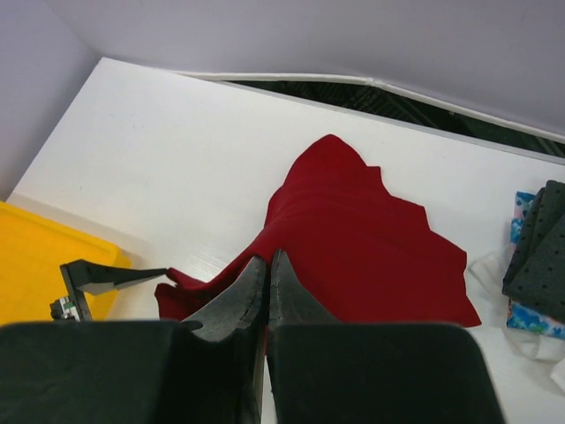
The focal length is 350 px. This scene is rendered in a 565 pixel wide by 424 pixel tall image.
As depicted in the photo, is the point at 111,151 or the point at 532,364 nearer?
the point at 532,364

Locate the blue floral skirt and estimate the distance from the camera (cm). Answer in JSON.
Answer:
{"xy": [530, 320], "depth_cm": 40.5}

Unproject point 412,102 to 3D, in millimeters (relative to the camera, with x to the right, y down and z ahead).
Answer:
(222, -193, 600)

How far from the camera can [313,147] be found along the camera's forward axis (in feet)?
1.909

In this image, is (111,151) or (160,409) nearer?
(160,409)

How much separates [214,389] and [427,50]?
547mm

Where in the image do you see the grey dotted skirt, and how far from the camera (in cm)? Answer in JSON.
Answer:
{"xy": [538, 256], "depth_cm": 40.2}

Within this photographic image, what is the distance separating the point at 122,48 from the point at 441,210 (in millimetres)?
695

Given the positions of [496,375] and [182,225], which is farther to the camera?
[182,225]

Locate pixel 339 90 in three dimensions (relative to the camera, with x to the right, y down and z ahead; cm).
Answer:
(10.1, -22.8, 64.1)

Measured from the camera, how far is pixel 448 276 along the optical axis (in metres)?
0.465

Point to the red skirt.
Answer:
[353,230]

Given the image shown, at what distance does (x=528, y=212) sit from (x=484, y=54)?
0.720 ft

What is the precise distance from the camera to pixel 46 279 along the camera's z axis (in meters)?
0.595

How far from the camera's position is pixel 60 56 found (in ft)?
2.354

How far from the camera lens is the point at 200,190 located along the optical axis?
0.602 metres

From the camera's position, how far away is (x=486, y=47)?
1.450ft

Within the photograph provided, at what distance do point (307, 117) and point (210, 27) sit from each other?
0.224 m

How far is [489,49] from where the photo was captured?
443mm

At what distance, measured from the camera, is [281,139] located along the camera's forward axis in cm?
60.8
